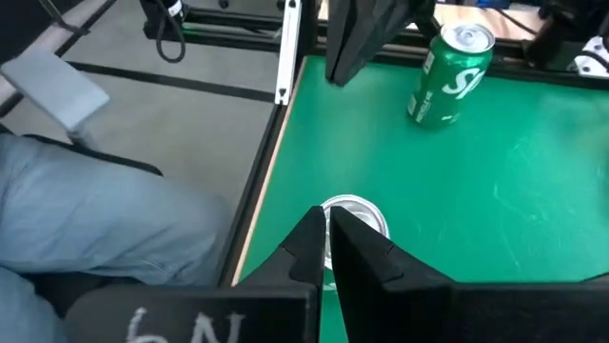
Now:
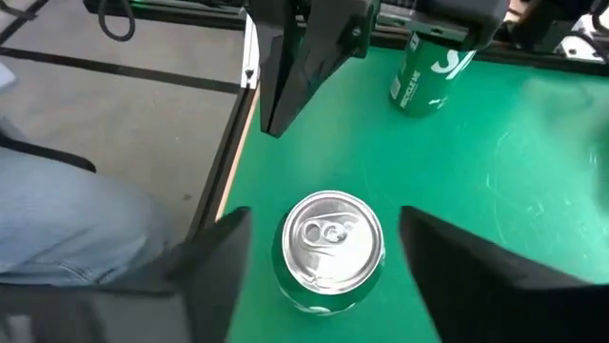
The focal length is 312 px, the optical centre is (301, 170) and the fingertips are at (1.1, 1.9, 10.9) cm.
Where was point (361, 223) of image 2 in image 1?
[371, 220]
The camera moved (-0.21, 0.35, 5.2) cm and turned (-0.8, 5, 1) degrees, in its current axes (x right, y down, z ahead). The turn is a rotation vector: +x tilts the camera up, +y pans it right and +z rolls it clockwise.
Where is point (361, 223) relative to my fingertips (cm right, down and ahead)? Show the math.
Same point in image 1: (371, 220)
Lens distortion: small
With the camera's turn undone = (371, 220) rotated by (0.8, -5, -1) degrees = (344, 214)
Disparity in x = 344 - 361 = -17 px
Pixels from centre = 344 - 301 = 43 px
Depth = (focal length * move right - pixels from centre * move ahead) / disparity = (312 * (-0.21) - 43 * 5.2) / (-17) = (-65.52 - 223.6) / (-17) = -289.12 / (-17) = 17.0 cm
Right of the camera = (x - centre x) * depth / focal length = (361 - 301) * 17.0 / 312 = 3.3 cm
Down from the camera = (y - centre y) * depth / focal length = (223 - 170) * 17.0 / 312 = 2.9 cm
Offset = (right, down, depth) - fingertips = (3.3, 2.9, 17.0) - (1.1, 1.9, 10.9) = (2.2, 1.0, 6.1) cm
Between the fingers? no
